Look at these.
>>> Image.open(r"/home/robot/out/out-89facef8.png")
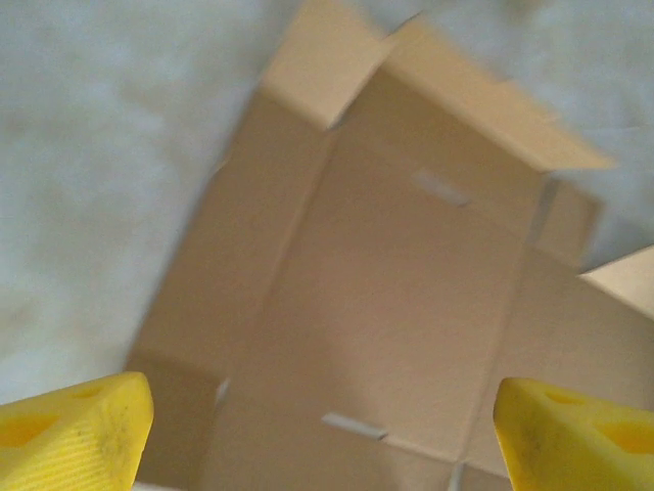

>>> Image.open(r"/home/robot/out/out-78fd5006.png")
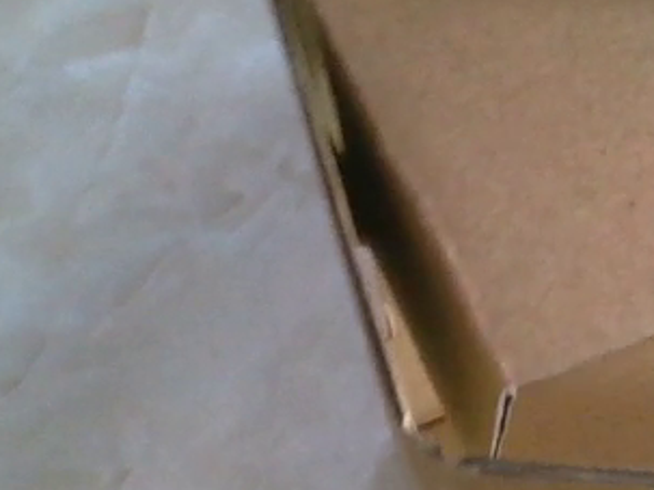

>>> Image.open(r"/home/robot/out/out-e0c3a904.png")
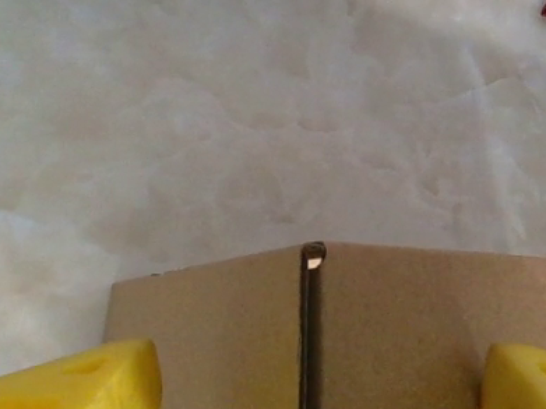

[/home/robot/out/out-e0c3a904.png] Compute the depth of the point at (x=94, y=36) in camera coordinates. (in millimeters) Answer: 214
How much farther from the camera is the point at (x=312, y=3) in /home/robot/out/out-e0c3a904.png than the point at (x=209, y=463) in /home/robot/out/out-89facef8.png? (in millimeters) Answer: 61
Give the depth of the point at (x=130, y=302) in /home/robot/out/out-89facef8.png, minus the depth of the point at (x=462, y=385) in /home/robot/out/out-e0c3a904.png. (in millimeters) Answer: 91
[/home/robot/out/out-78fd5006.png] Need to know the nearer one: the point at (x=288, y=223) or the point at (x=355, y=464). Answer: point at (x=355, y=464)
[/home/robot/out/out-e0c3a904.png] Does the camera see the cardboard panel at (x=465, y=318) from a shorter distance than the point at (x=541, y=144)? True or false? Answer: True.
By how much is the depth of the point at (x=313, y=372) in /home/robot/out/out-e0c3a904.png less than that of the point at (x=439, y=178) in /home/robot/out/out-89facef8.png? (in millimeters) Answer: 163
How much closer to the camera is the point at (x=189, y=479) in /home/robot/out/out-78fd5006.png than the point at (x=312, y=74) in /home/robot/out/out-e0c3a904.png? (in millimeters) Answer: 36
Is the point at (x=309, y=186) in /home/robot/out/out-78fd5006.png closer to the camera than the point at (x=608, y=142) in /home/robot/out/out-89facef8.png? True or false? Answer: True.
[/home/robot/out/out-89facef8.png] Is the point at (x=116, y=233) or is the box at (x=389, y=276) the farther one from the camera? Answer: box at (x=389, y=276)
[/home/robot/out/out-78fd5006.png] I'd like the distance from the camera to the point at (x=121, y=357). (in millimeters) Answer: 239
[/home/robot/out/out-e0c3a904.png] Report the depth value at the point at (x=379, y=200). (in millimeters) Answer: 267
